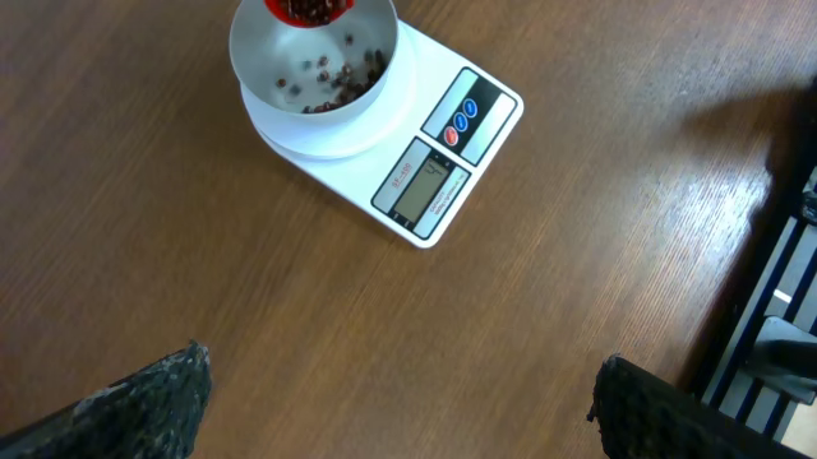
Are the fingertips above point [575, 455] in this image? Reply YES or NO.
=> YES
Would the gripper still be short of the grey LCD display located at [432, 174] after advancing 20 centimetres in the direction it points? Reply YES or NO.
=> YES
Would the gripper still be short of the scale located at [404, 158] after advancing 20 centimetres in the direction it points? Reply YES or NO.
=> YES
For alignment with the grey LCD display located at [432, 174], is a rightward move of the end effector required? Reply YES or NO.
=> YES
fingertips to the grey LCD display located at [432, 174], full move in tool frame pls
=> 1.8 centimetres to the right; 3.5 centimetres down; 25.2 centimetres forward
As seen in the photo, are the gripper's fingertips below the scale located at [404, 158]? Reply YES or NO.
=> YES
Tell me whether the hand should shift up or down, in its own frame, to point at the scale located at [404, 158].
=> down
